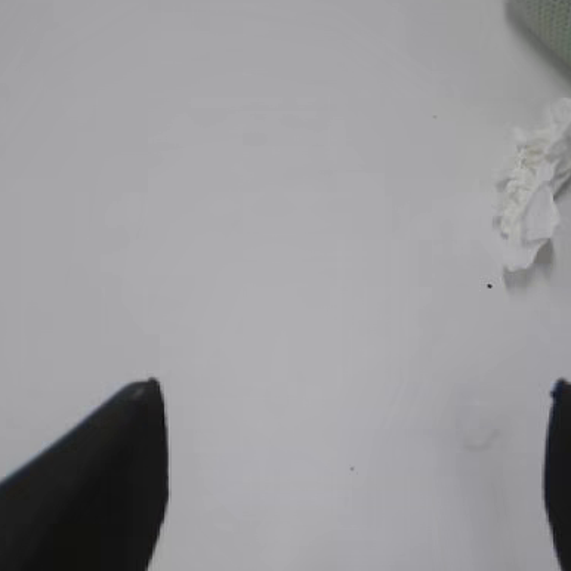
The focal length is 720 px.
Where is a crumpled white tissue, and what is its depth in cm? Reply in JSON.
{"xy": [533, 178], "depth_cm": 37.8}
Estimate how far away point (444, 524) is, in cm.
31.8
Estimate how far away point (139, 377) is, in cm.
35.5
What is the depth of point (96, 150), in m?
0.423
